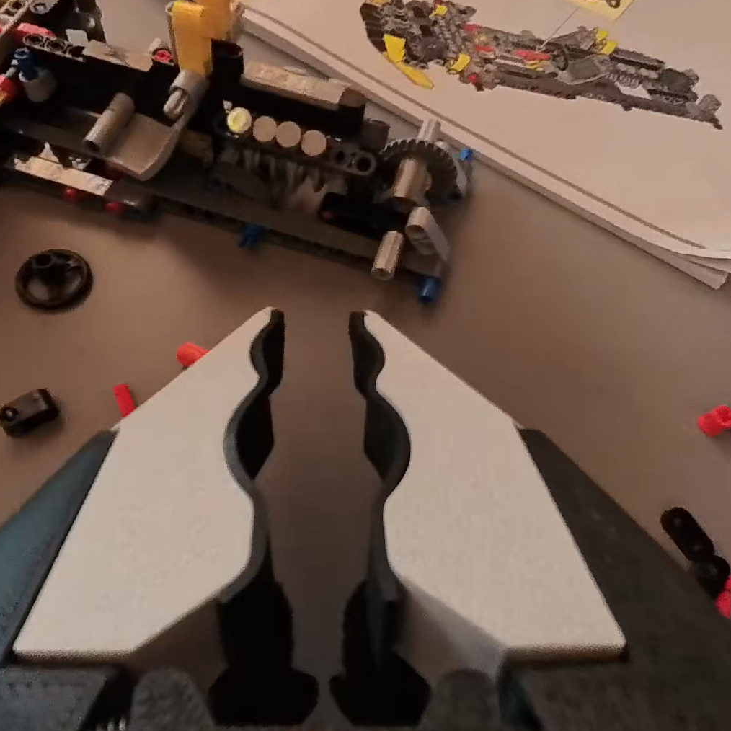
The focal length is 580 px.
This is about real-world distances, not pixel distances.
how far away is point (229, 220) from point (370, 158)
Approximately 54 mm.
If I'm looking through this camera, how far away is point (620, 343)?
Approximately 204 mm.
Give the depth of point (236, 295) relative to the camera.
Approximately 195 mm.
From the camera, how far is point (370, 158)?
Approximately 187 mm.
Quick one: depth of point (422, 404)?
Approximately 102 mm.
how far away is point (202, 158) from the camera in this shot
Approximately 210 mm.
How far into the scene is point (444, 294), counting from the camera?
Approximately 205 mm.
